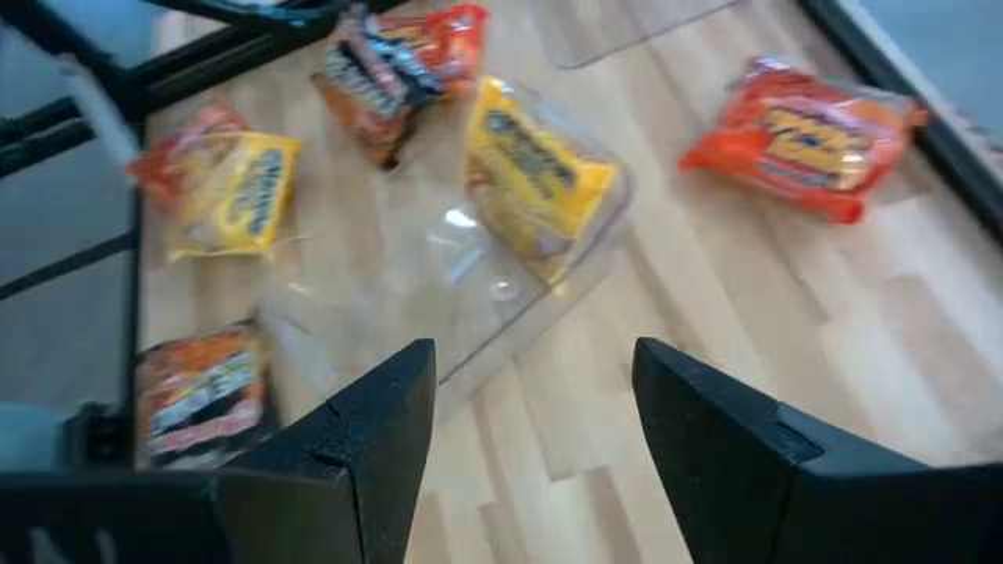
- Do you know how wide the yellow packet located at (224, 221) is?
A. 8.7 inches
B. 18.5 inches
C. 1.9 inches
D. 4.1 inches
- D
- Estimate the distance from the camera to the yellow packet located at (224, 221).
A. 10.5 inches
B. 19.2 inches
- B
